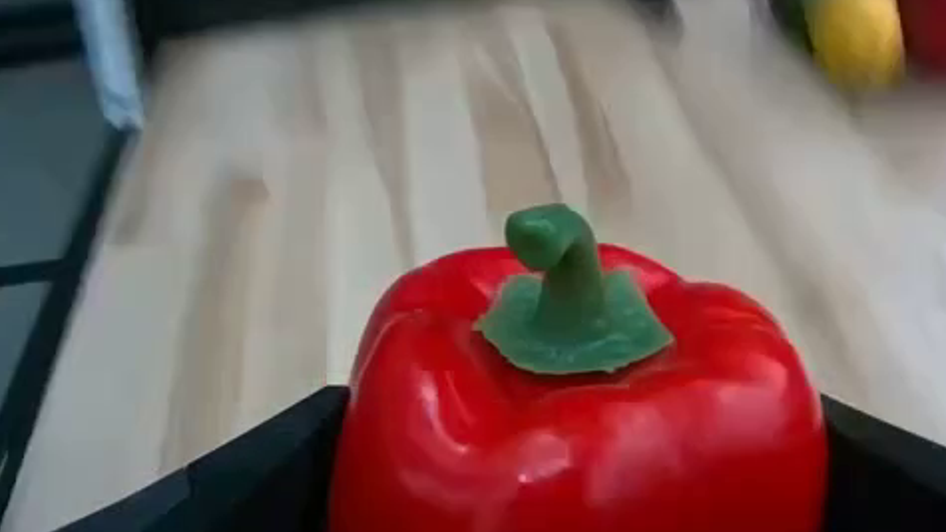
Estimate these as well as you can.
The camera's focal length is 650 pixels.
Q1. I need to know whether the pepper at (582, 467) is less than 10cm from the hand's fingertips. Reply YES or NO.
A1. YES

